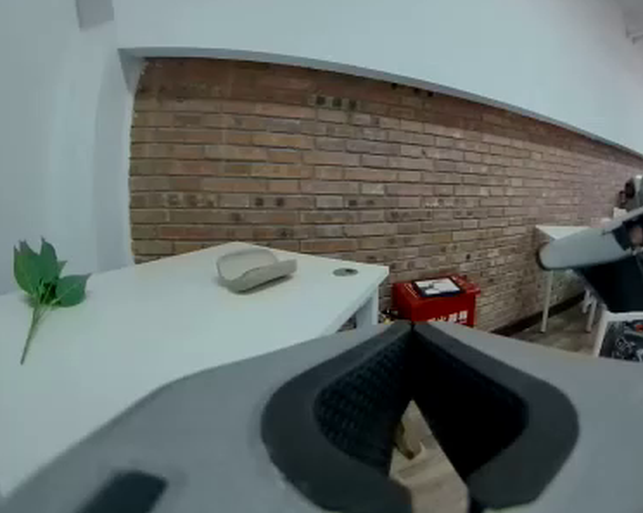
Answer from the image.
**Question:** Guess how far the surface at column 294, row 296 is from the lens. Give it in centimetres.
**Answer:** Depth: 59.0cm.

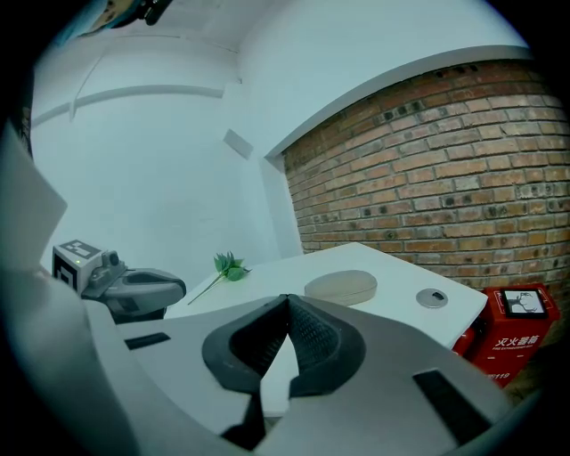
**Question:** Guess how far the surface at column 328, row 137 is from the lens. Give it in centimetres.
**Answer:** Depth: 65.4cm.

